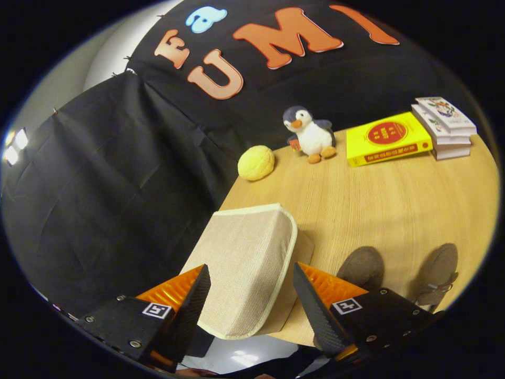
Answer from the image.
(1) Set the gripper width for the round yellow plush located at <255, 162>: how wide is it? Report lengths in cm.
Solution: 16.4
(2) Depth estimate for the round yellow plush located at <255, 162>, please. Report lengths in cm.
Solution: 66.3
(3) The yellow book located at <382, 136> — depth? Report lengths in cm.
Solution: 34.9
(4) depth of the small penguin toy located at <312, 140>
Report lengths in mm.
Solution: 525
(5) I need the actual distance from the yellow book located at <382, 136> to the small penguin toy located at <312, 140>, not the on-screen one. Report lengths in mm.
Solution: 241
